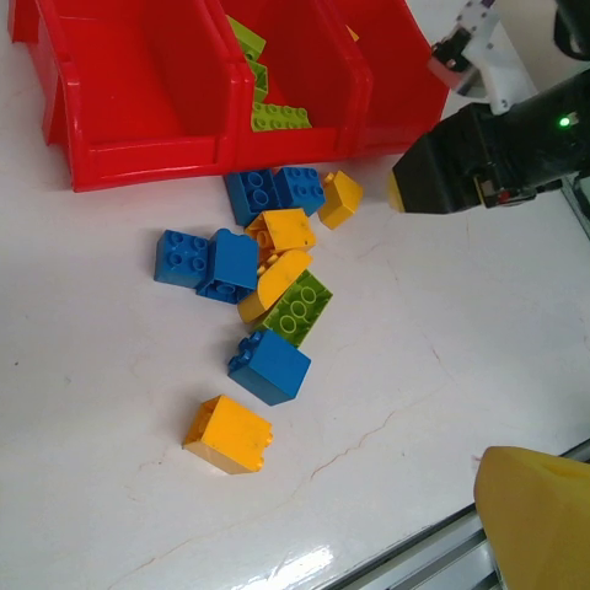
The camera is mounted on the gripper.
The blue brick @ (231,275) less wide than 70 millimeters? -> yep
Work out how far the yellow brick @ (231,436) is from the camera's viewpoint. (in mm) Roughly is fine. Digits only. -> 283
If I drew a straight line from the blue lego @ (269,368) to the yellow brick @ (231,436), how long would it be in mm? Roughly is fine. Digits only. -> 52
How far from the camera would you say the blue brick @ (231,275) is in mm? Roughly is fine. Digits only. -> 322
